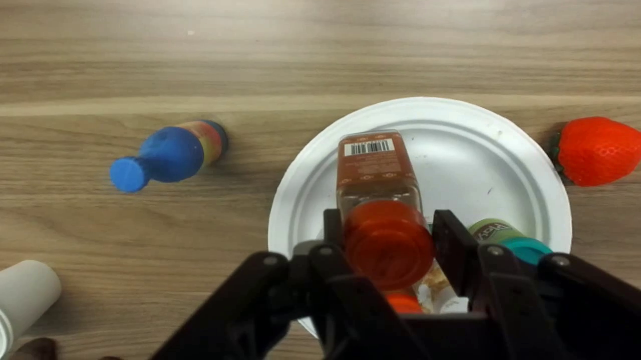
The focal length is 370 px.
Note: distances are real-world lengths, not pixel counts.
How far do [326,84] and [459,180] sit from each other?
12.2cm

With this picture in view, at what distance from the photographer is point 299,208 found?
27.3cm

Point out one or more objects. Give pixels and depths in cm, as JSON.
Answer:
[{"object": "white plate", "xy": [470, 165], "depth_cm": 27.0}, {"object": "blue bottle", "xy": [173, 155], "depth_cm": 20.1}, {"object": "strawberry", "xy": [601, 153], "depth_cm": 22.3}]

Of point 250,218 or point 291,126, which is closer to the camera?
point 291,126

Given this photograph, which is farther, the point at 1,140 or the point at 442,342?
the point at 1,140

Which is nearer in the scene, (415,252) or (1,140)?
(415,252)

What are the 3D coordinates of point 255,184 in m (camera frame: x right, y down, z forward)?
(-0.052, 0.002, 0.286)

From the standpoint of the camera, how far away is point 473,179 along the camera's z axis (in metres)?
0.273

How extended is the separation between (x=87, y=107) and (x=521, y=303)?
30.6cm

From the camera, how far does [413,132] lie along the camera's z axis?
0.259 meters

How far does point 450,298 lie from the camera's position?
0.653ft

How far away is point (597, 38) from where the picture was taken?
0.801 ft

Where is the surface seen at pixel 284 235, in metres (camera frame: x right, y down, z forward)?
(-0.028, 0.040, 0.274)

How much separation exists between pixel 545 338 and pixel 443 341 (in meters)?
0.021

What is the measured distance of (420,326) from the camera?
0.303 ft

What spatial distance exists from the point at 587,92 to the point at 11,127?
0.425 metres

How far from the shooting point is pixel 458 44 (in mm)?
250

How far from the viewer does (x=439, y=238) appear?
0.521 feet
